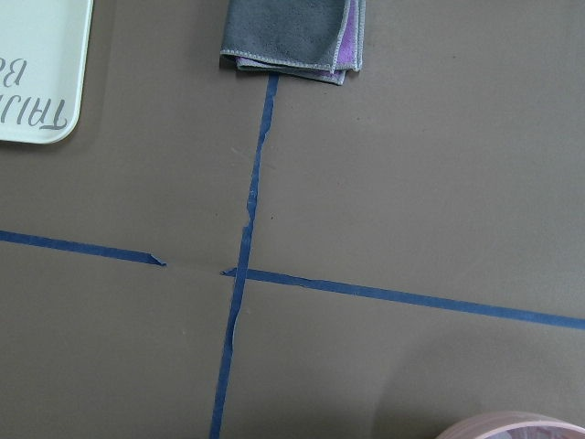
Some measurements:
Q: So how far away from us is pixel [207, 314] in this picture? (Unit: millimeters)
A: 411 millimeters
Q: what is distance of pixel [404, 229] to the camera
(Unit: millimeters)
A: 414 millimeters
Q: quick q: pixel [497, 79] under 600 millimeters from the cam?
A: Yes
Q: Quick one: depth of pixel [239, 250]? (Unit: millimeters)
A: 414 millimeters
